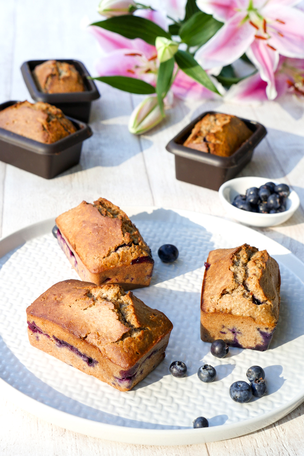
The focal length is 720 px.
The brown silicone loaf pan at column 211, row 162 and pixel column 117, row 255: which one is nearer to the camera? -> pixel column 117, row 255
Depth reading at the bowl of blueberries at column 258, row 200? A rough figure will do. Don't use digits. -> sixty-four centimetres
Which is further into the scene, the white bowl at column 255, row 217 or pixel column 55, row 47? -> pixel column 55, row 47
